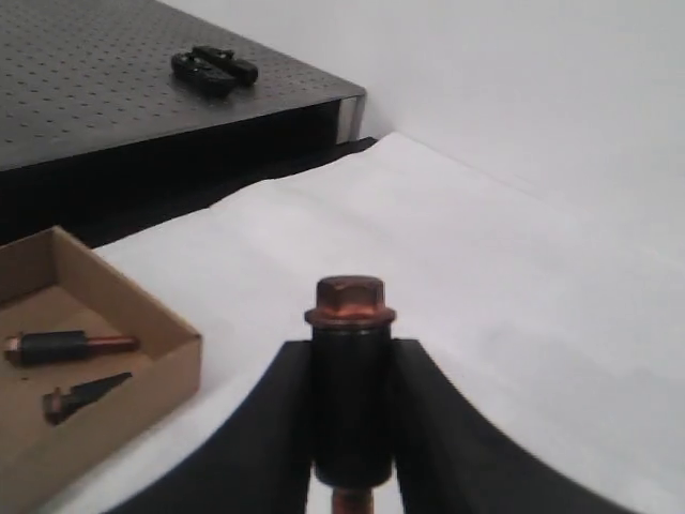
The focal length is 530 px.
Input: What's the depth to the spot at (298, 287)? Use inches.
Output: I'd estimate 17.7 in.
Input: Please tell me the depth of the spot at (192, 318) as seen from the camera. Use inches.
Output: Depth: 15.5 in.
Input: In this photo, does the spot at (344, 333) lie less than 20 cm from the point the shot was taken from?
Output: Yes
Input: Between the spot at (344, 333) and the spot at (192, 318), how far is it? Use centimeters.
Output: Looks like 31.0 cm.
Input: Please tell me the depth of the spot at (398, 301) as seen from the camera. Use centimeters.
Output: It's roughly 46.3 cm from the lens.
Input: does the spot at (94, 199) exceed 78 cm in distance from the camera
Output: No
